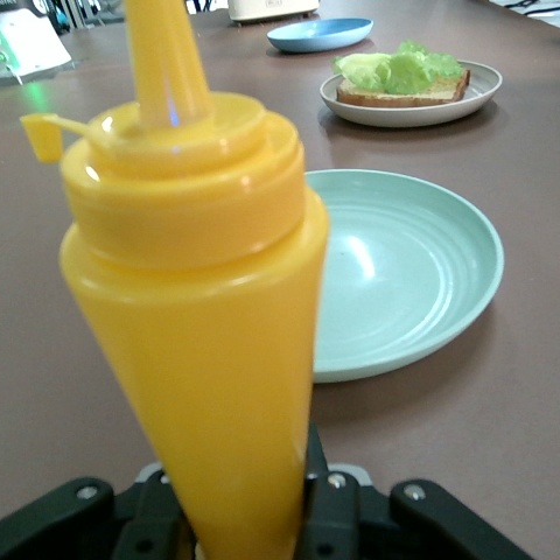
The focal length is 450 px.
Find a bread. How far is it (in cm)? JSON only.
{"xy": [446, 90], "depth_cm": 47.4}
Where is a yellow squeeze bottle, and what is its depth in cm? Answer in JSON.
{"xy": [194, 244], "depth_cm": 5.9}
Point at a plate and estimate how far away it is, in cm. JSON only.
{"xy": [414, 259], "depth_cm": 27.5}
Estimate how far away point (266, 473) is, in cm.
9.2
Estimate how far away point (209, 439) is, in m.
0.079
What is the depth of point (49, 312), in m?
0.288
